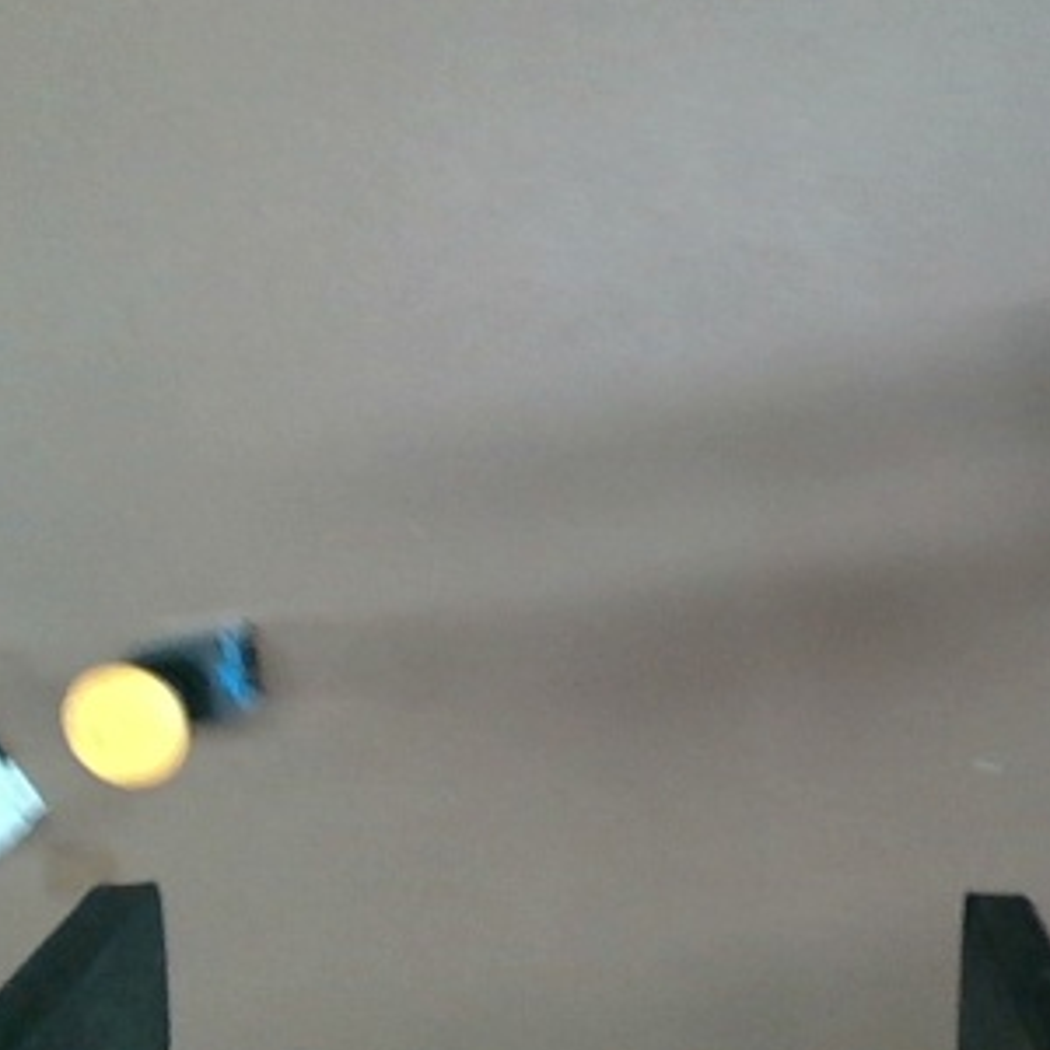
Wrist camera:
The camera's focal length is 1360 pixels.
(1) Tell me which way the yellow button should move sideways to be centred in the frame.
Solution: right
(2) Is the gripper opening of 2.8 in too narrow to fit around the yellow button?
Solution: No.
